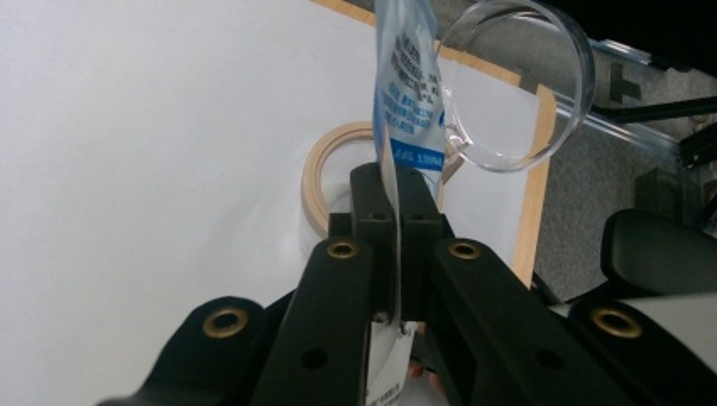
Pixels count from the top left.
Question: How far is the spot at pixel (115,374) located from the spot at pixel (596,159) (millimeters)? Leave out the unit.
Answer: 1370

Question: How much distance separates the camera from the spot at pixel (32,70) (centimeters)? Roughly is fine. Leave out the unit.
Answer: 29

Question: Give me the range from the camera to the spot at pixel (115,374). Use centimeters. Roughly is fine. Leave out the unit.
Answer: 23

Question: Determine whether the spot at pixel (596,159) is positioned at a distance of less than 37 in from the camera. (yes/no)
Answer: no

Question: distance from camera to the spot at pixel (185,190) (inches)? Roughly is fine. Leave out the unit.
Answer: 11

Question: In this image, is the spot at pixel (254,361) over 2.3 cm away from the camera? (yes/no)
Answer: yes

